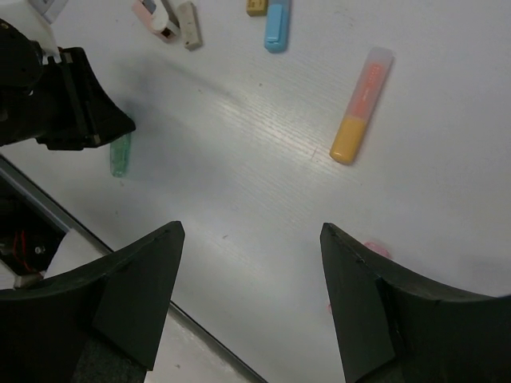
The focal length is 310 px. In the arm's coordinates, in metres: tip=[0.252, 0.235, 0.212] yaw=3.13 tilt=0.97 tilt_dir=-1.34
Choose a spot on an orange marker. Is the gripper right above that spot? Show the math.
Orange marker: pixel (350, 135)
Where the gripper would land: (318, 217)
Gap right in the image ≈ 0.035 m
Gap up in the image ≈ 0.082 m
Image right, in the arm's axes = (cos(yaw), sin(yaw)) = (cos(3.13), sin(3.13)) = (-1.000, 0.012)
Image up, in the arm's axes = (-sin(yaw), cos(yaw)) = (-0.012, -1.000)
Move = gap right × image right + gap up × image up = 0.035 × (-1.000, 0.012) + 0.082 × (-0.012, -1.000) = (-0.036, -0.082) m
Target = tip + move = (0.252, 0.235) + (-0.036, -0.082) = (0.216, 0.153) m
Distance to move = √((-0.036)² + (-0.082)²) = 0.090 m
Lined up (within 0.02 m)? 0.090 ≥ 0.02, so no
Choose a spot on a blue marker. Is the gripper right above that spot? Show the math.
Blue marker: pixel (277, 21)
Where the gripper would land: (318, 217)
Gap right in the image ≈ -0.037 m
Gap up in the image ≈ 0.209 m
Image right, in the arm's axes = (cos(yaw), sin(yaw)) = (cos(3.13), sin(3.13)) = (-1.000, 0.012)
Image up, in the arm's axes = (-sin(yaw), cos(yaw)) = (-0.012, -1.000)
Move = gap right × image right + gap up × image up = -0.037 × (-1.000, 0.012) + 0.209 × (-0.012, -1.000) = (0.034, -0.209) m
Target = tip + move = (0.252, 0.235) + (0.034, -0.209) = (0.286, 0.026) m
Distance to move = √(0.034² + (-0.209)²) = 0.212 m
Lined up (within 0.02 m)? 0.212 ≥ 0.02, so no
